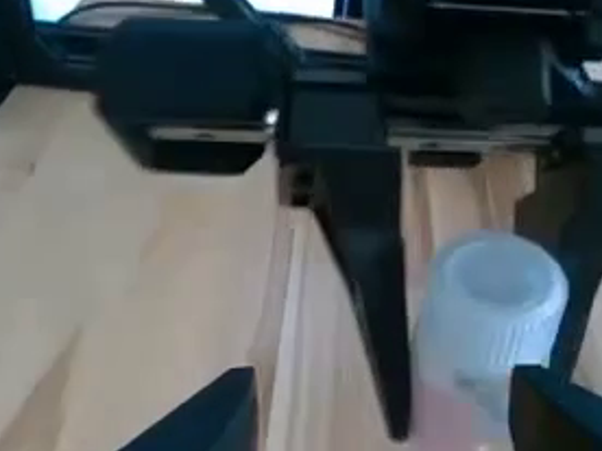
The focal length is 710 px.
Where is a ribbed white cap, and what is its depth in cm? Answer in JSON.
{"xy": [496, 295], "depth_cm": 17.2}
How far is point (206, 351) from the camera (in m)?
0.37
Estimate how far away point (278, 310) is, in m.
0.39
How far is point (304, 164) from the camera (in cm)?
16.5
